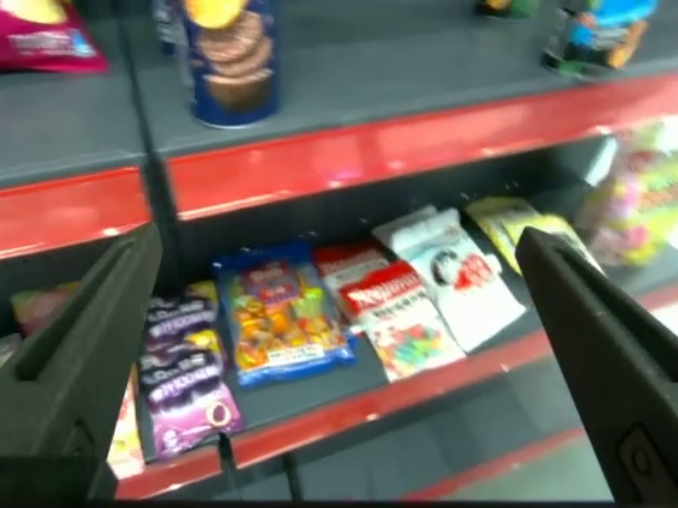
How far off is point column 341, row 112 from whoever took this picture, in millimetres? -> 329 mm
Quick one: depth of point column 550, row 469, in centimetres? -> 114.6 cm
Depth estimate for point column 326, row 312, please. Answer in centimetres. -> 70.0 cm
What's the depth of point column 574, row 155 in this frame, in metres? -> 0.992 m
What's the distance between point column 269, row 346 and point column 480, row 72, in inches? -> 17.0 in
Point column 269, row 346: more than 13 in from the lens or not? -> yes
